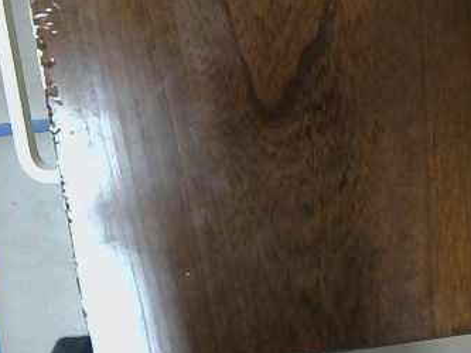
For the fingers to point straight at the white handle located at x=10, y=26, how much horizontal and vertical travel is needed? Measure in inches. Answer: left by 5.4, up by 3.2
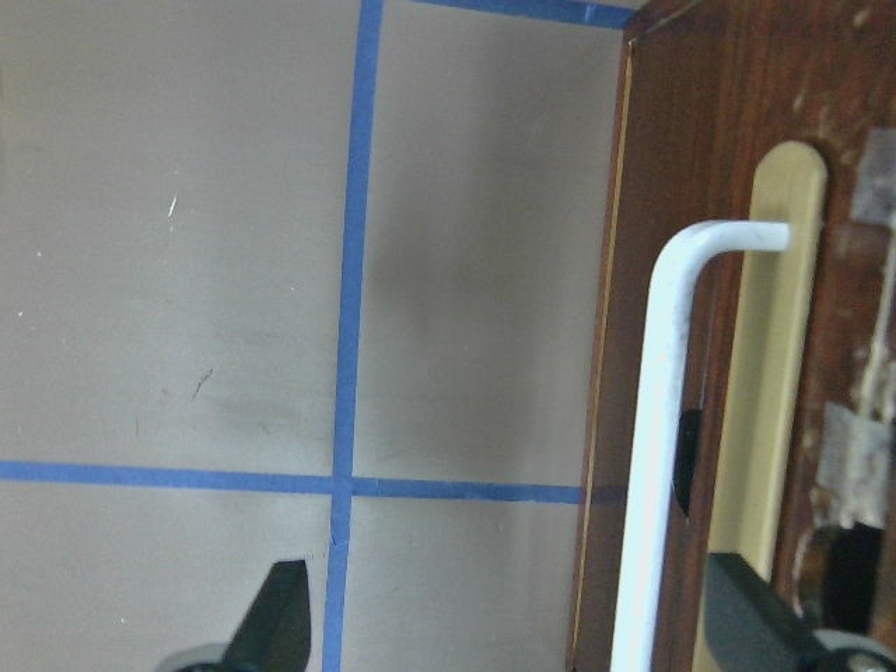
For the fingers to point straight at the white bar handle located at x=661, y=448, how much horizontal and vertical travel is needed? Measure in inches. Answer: right by 1.8, up by 0.9
